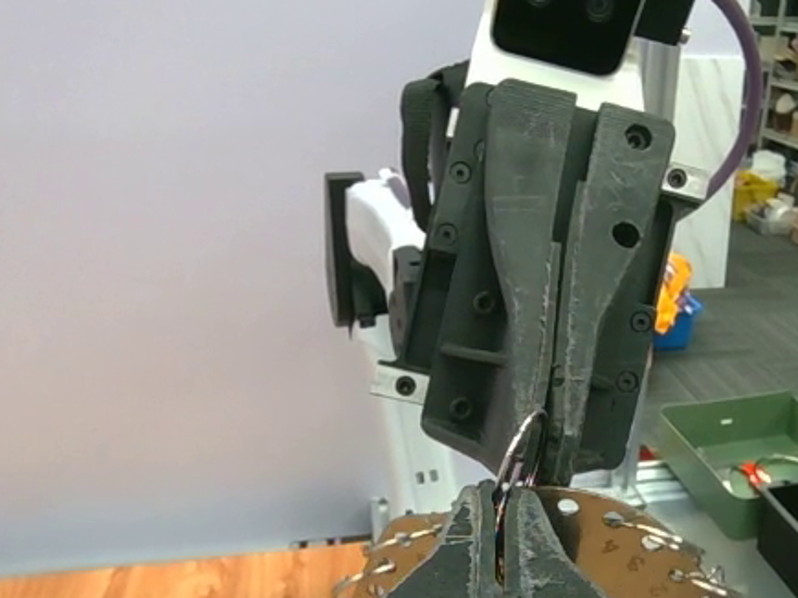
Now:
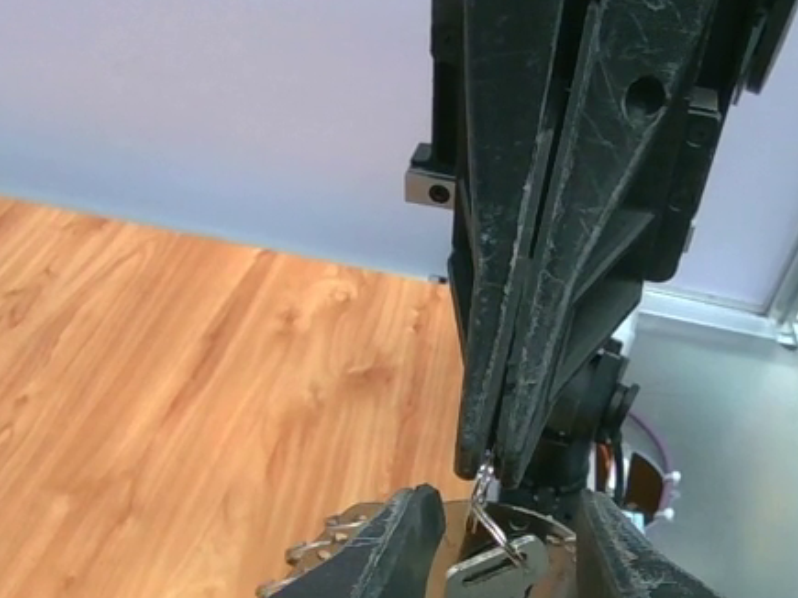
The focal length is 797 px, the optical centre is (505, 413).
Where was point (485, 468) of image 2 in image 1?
moved
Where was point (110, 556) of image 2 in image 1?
out of view
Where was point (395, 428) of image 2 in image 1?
out of view
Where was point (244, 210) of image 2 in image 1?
[90, 533]
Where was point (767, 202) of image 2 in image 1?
hidden
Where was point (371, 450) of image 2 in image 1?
out of view
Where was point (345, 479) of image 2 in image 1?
out of view
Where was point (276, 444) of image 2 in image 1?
out of view
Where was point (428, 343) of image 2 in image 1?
out of view
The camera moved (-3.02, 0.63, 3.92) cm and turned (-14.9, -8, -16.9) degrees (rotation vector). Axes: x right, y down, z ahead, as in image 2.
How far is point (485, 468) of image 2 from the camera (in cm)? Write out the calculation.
Same point in image 1: it moved, so can't triangulate
Depth: about 16.3 cm
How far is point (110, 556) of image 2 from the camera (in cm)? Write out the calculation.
Same point in image 1: out of view, so can't triangulate
Depth: about 53.4 cm
